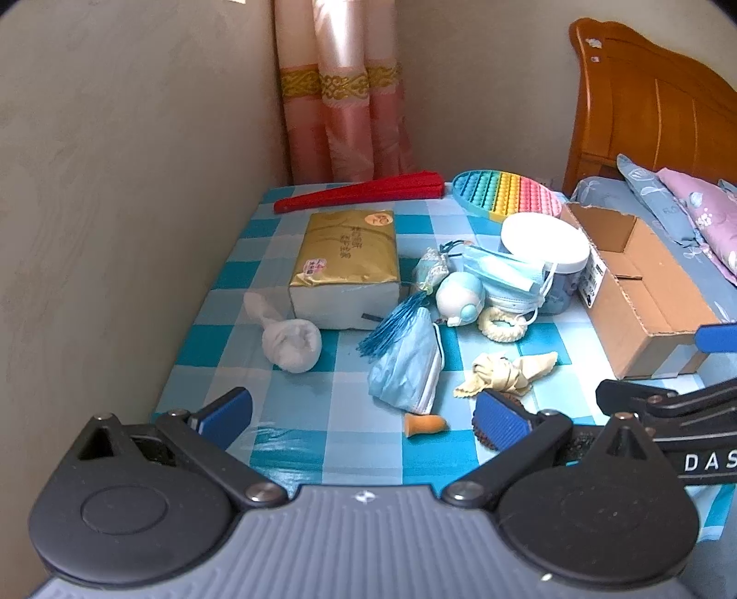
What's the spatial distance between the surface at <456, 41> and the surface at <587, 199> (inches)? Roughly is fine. 28in.
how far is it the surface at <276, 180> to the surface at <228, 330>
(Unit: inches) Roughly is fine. 16in.
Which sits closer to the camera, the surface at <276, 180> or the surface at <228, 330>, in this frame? The surface at <228, 330>.
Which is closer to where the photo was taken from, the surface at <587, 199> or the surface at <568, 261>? The surface at <568, 261>.
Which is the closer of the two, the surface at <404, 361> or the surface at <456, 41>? The surface at <404, 361>.
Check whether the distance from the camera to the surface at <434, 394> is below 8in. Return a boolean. False
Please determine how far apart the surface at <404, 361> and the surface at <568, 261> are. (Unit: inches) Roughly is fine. 7in.
